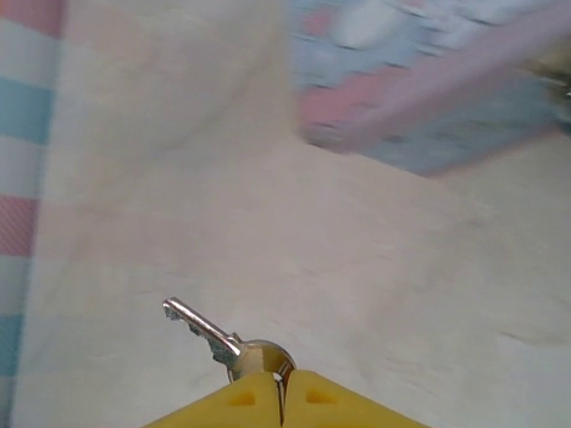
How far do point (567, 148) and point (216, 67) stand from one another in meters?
0.263

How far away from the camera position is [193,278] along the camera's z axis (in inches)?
13.86

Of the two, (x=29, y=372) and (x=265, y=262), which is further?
(x=29, y=372)

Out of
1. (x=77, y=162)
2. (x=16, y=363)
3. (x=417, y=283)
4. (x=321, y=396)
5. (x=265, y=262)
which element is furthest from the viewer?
(x=16, y=363)

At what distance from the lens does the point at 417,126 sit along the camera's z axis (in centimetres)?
16.2

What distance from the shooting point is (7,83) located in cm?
70.5

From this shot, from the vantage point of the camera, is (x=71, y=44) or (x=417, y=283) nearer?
(x=417, y=283)

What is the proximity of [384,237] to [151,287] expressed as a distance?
9.10 inches

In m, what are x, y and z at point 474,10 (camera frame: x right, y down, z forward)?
(0.052, -0.057, 0.134)

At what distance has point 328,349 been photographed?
250mm

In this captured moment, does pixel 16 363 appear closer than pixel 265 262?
No

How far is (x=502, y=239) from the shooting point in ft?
0.637

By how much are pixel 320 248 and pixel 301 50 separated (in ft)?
0.379

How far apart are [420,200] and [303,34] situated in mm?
93

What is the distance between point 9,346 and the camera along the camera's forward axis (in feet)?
2.255

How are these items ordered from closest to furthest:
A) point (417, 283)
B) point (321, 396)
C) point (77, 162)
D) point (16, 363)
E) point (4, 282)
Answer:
point (321, 396) → point (417, 283) → point (77, 162) → point (16, 363) → point (4, 282)

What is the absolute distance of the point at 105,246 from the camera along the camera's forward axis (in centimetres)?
47.6

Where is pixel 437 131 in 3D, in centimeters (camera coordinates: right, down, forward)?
(5.4, -2.9, 17.1)

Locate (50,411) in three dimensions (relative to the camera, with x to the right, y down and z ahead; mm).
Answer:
(-262, 220, 522)

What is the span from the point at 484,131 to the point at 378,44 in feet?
0.177

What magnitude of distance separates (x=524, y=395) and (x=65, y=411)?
46.9cm

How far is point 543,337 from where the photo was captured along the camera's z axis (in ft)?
0.583

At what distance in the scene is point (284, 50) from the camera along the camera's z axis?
312mm
